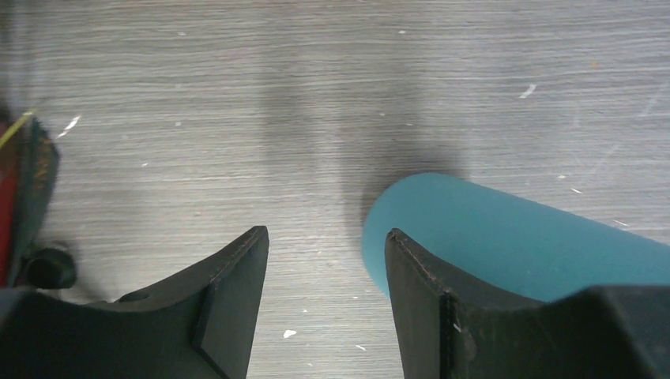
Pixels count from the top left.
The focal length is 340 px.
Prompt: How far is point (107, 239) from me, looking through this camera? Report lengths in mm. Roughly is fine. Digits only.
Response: 278

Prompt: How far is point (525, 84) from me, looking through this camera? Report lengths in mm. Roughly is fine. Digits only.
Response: 246

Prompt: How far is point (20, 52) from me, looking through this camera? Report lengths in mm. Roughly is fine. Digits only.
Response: 242

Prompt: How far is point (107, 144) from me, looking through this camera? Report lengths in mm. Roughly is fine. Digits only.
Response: 258

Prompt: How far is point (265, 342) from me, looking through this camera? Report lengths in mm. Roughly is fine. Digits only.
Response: 303

